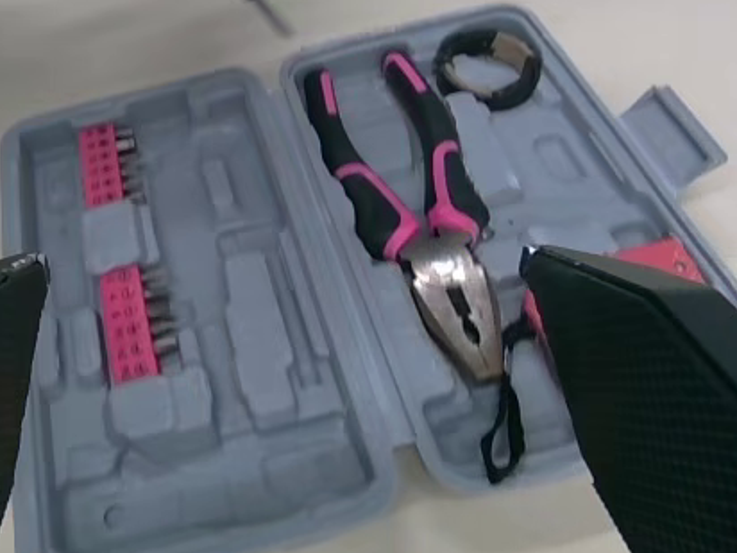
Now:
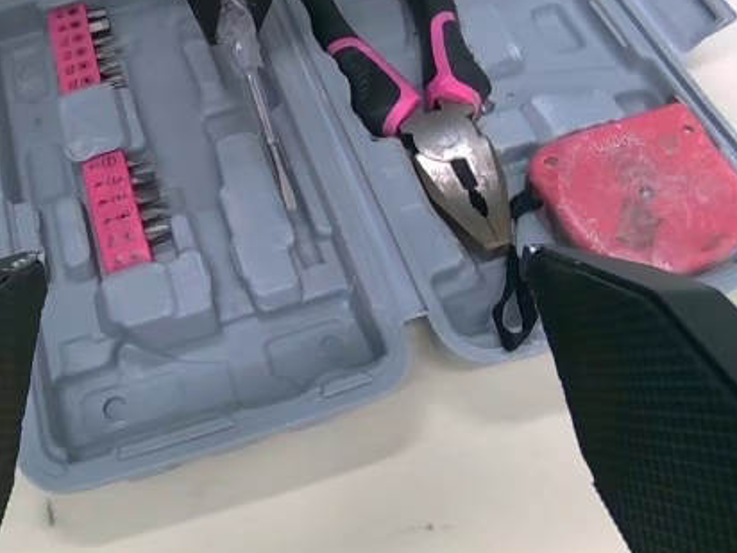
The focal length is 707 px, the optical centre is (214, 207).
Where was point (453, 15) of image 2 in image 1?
[456, 144]
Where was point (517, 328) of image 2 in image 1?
[504, 460]
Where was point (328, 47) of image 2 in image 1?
[335, 172]
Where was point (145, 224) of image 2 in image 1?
[154, 337]
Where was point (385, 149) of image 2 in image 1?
[384, 274]
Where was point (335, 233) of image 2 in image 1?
[332, 355]
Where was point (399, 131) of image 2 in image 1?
[399, 257]
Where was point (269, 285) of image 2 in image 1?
[267, 403]
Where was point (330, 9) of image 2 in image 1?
[339, 135]
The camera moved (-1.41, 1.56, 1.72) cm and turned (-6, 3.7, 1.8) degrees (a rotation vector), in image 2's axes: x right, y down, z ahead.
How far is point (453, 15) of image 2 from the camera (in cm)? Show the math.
Same point in image 1: (456, 144)
Lens distortion: small
Corrected for the turn = (456, 144) rotated by (6, -3.7, -1.8) degrees = (406, 64)
Parallax in y = 64 - 15 = 49 px
Pixels from centre = 64 - 207 = -143 px
Depth = (focal length * move down - pixels from centre * move ahead) / parallax = (707 * 1.56 - (-143) * 1.72) / 49 = (1102.92 - (-245.96)) / 49 = 1348.88 / 49 = 27.5 cm
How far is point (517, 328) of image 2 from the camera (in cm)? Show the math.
Same point in image 1: (504, 460)
Lens distortion: small
Corrected for the turn = (504, 460) rotated by (6, -3.7, -1.8) degrees = (450, 366)
Parallax in x = 450 - 517 = -67 px
Pixels from centre = 450 - 214 = 236 px
Depth = (focal length * move right - pixels from centre * move ahead) / parallax = (707 * (-1.41) - 236 * 1.72) / (-67) = (-996.87 - 405.92) / (-67) = -1402.79 / (-67) = 20.9 cm
